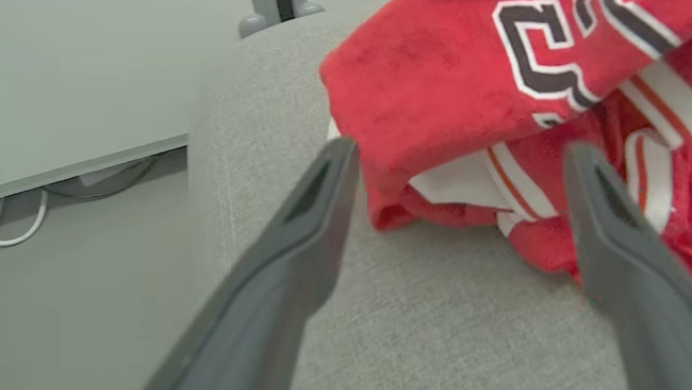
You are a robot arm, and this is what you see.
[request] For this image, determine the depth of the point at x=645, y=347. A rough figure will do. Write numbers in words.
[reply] Sixty-six millimetres
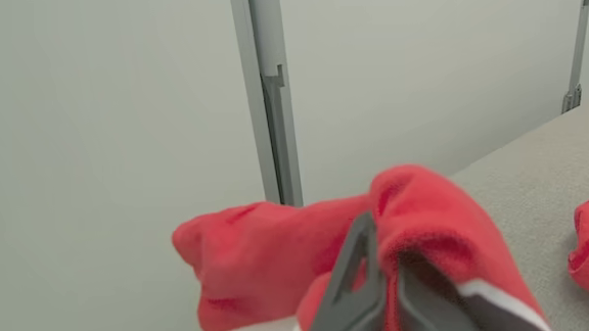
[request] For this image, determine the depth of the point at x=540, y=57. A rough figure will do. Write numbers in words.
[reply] One thousand two hundred seventy-seven millimetres
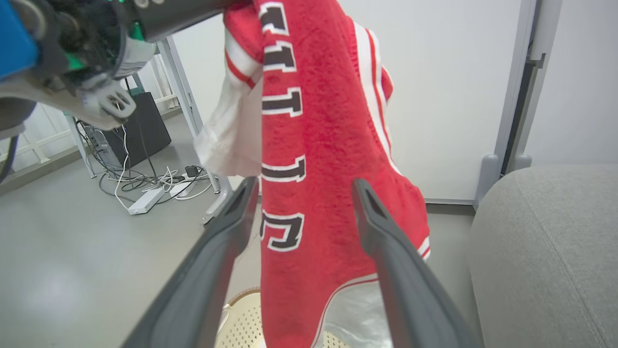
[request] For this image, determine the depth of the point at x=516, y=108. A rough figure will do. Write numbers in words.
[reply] Five hundred ninety millimetres
